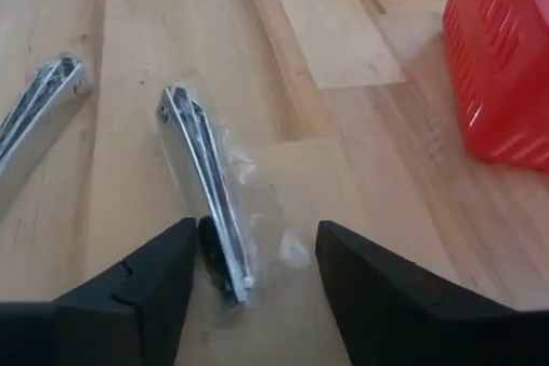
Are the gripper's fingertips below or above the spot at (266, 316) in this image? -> above
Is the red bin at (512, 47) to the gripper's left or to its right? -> right
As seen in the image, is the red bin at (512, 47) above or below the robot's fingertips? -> above
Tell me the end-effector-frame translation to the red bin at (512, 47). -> right 0.079 metres, then up 0.054 metres, then forward 0.022 metres
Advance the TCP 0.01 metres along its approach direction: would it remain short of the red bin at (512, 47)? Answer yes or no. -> yes
